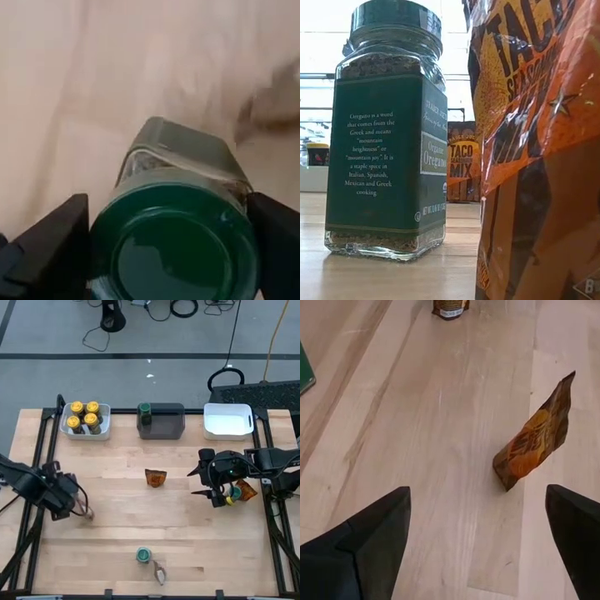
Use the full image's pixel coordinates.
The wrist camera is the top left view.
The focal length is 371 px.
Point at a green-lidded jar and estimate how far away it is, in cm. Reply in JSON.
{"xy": [174, 249], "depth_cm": 8.5}
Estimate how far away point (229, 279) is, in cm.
8.4
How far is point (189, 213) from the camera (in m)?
0.083
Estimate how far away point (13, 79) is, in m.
0.261
